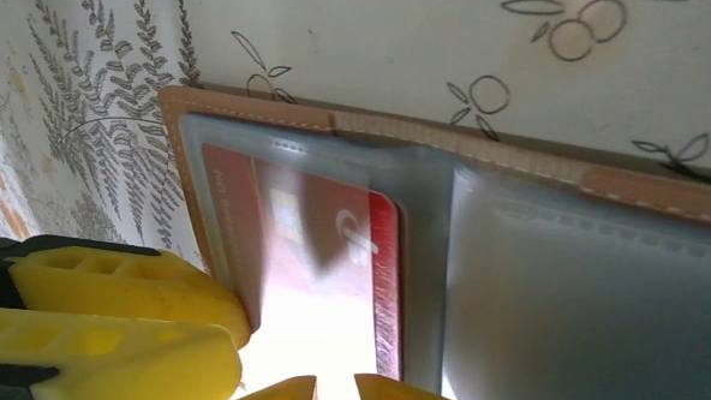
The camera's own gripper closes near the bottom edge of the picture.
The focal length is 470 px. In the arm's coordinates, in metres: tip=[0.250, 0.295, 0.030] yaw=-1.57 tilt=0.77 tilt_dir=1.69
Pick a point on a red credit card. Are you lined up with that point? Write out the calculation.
Red credit card: at (309, 239)
Spot straight below the gripper: (381, 356)
Offset right in the picture ≈ -0.020 m
Offset up in the picture ≈ 0.021 m
Picture right, in the arm's axes = (cos(yaw), sin(yaw)) = (cos(-1.57), sin(-1.57)) = (0.001, -1.000)
Picture up, in the arm's axes = (-sin(yaw), cos(yaw)) = (1.000, 0.001)
Move = offset right * picture right + offset up * picture up = -0.020 * (0.001, -1.000) + 0.021 * (1.000, 0.001) = (0.021, 0.020) m
Goal = tip + move = (0.250, 0.295) + (0.021, 0.020) = (0.271, 0.315) m
Distance to move = sqrt(0.021^2 + 0.020^2) = 0.029 m
Lined up (within 0.02 m)? 0.029 >= 0.02, so no
